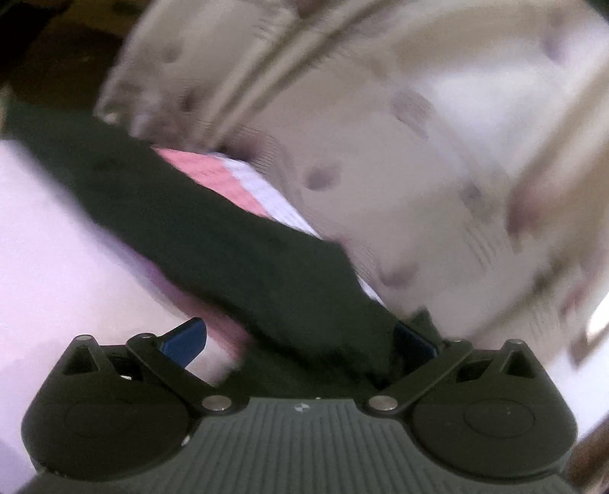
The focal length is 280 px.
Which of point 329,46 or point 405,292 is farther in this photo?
point 405,292

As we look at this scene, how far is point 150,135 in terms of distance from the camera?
0.633m

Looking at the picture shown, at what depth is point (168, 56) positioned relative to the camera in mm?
532

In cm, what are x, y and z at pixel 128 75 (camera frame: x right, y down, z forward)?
(-43.7, -45.4, 50.5)

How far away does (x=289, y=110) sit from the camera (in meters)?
0.496

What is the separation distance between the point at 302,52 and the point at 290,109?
11.9 centimetres

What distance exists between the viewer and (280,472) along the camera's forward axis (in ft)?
0.126

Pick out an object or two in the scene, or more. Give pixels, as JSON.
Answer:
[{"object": "pale pink sheet", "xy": [57, 236]}, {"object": "jacket", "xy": [213, 227]}]

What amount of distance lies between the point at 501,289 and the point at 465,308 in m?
0.091

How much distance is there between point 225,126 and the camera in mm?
516

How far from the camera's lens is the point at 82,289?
0.139 meters

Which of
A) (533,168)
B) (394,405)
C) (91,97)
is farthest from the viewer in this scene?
(91,97)

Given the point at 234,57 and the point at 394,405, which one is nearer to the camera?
the point at 394,405

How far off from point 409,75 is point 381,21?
12.1 centimetres

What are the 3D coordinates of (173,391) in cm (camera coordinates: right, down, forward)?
(-3.3, 3.5, 6.0)

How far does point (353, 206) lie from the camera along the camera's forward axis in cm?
55.9

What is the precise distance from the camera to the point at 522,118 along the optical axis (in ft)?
1.273

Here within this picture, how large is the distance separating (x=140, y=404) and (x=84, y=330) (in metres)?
0.116
